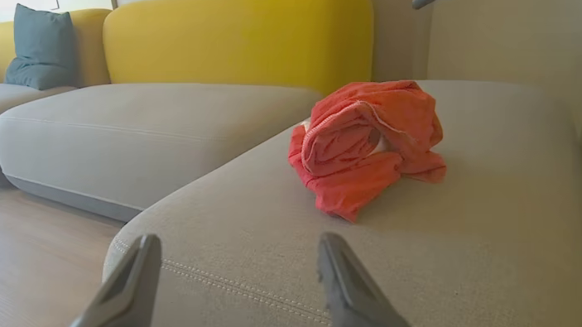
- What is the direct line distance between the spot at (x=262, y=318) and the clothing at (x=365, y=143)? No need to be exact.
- Approximately 0.2m.
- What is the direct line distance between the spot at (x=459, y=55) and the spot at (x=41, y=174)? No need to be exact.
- Approximately 1.5m.
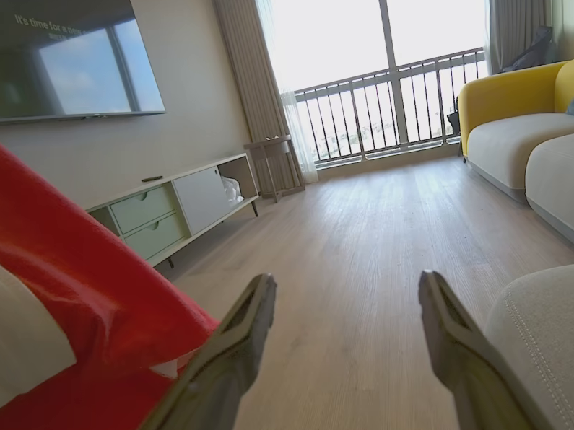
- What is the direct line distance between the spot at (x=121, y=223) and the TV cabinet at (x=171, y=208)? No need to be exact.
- Approximately 0.3m.
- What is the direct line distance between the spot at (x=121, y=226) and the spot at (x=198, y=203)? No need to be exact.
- Approximately 0.5m.
